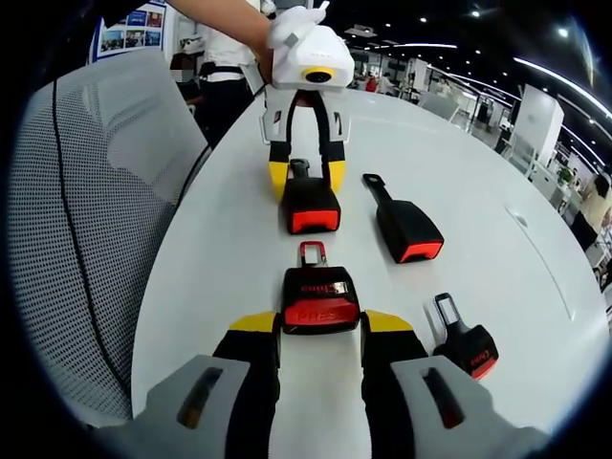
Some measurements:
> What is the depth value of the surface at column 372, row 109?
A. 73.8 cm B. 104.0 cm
A.
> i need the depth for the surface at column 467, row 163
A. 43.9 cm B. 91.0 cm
A.
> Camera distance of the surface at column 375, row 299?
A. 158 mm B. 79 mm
A.
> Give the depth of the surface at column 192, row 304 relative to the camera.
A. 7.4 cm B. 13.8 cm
B.
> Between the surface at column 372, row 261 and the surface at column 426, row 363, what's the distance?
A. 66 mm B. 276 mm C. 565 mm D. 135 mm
D.
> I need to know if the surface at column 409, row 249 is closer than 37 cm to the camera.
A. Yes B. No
A.
